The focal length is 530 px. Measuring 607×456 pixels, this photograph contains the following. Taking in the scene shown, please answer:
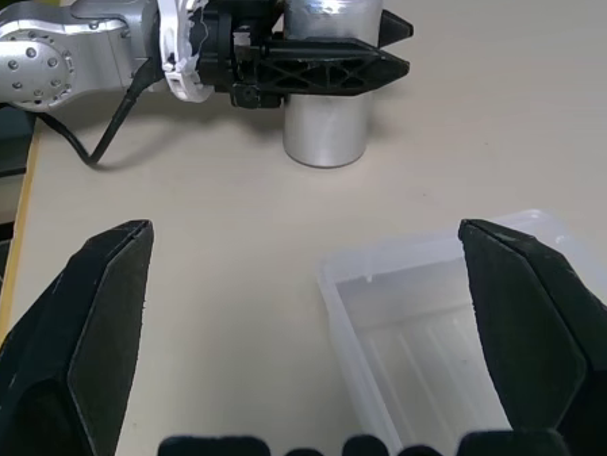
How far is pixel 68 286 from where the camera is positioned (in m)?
0.09

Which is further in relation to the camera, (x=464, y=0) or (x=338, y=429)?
(x=464, y=0)

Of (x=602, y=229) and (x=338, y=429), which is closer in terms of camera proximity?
(x=338, y=429)

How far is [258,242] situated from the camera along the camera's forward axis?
0.918 ft

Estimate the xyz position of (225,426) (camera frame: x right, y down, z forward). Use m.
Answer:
(-0.030, 0.075, 0.202)

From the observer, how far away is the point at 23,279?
25.8 cm

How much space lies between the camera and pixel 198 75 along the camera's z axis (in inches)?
11.85

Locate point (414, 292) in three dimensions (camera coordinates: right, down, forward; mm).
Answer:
(49, 29, 244)

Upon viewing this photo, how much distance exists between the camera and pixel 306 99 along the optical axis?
0.31 meters

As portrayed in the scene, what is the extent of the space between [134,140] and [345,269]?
0.667ft

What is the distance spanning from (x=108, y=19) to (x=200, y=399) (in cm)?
22.2

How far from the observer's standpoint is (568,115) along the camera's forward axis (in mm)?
372

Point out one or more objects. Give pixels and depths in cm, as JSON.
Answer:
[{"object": "bottle", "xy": [327, 130], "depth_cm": 31.7}]

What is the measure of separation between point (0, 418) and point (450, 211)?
0.26m

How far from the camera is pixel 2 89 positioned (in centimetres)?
29.9

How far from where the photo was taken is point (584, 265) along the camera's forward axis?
0.790ft

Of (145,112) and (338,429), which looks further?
(145,112)

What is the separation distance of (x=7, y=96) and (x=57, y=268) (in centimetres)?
12.0
